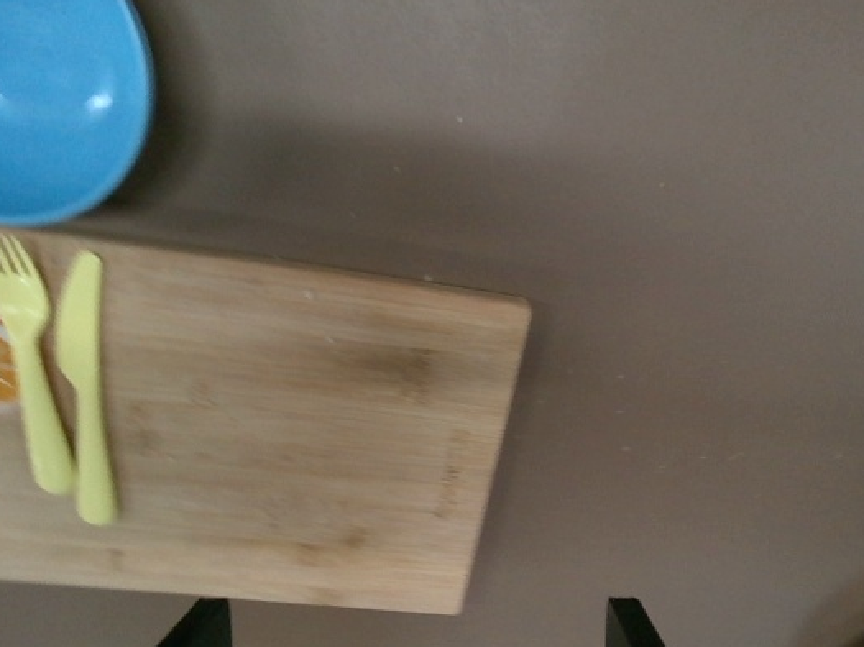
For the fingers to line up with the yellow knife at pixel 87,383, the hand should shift 198 mm to the left.
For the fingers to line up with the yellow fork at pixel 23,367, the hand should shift 226 mm to the left.
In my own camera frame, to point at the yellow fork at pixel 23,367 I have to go up.
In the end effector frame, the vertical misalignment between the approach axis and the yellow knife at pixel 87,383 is 39 mm up.
